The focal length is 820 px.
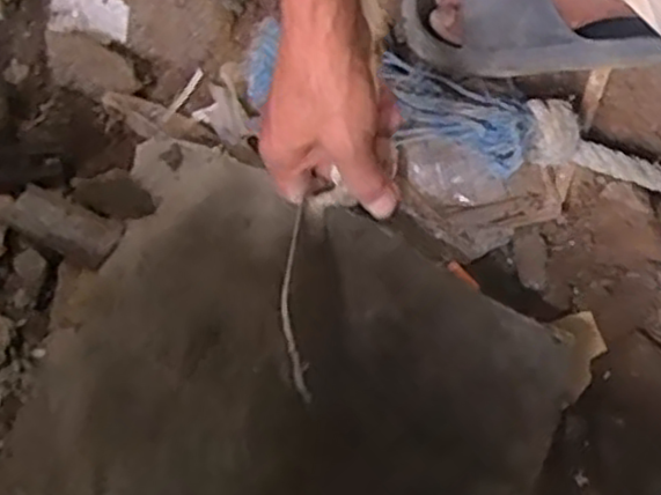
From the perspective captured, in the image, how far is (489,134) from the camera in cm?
66.0

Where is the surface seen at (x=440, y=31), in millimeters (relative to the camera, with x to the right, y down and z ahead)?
(97, -188, 693)

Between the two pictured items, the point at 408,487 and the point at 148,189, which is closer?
the point at 408,487

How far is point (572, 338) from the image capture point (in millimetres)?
652

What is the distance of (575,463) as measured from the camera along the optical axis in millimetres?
680

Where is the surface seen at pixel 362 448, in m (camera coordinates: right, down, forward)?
(0.027, 0.150, 0.636)

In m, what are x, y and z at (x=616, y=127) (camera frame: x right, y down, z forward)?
(0.256, -0.107, 0.702)

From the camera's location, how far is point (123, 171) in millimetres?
740

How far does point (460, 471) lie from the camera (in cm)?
63.1

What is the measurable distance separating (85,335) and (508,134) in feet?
1.23

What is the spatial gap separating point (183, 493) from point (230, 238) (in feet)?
0.65

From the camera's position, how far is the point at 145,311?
68.5 cm

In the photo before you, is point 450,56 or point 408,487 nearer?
point 408,487

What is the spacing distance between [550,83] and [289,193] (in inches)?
12.45

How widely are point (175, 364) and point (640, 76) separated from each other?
47.5cm

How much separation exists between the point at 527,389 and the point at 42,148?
1.494ft

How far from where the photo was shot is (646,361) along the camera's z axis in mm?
663

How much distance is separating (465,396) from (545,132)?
0.726ft

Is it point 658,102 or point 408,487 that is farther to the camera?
point 658,102

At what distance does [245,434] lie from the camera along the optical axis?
2.155 feet

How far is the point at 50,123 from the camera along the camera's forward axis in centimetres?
78.1
